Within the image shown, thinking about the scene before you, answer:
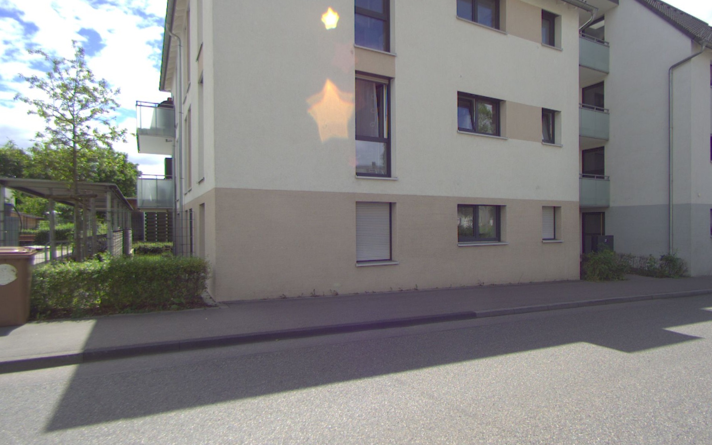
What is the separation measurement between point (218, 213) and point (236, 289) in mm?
1440

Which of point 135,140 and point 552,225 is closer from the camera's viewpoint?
point 552,225

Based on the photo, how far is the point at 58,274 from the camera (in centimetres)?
622

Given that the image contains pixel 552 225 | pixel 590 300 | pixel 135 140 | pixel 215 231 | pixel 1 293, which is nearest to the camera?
pixel 1 293

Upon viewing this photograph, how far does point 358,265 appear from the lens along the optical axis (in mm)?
8974

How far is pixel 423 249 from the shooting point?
9863 millimetres

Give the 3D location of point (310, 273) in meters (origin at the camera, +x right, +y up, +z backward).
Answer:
(-0.96, -1.04, -8.44)

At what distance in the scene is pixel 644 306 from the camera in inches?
334

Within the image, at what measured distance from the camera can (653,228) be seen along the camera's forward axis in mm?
16029

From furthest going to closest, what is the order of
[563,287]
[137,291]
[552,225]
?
[552,225]
[563,287]
[137,291]

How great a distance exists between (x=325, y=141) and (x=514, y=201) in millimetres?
5999

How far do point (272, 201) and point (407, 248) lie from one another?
3497 millimetres

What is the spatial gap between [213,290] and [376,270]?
3581 millimetres

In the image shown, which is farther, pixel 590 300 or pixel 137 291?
pixel 590 300

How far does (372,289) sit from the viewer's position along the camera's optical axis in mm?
9062

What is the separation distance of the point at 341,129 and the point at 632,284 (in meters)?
9.27

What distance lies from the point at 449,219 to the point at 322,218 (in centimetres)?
354

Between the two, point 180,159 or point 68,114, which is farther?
point 180,159

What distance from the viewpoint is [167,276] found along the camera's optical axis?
6.97m

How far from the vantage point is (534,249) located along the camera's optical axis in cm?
1179

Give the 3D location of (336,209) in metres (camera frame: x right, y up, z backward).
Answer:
(-0.43, 0.28, -8.71)

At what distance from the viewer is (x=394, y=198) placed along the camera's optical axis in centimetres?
943

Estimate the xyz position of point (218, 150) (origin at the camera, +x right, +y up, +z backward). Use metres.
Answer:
(-2.60, 1.31, -7.55)
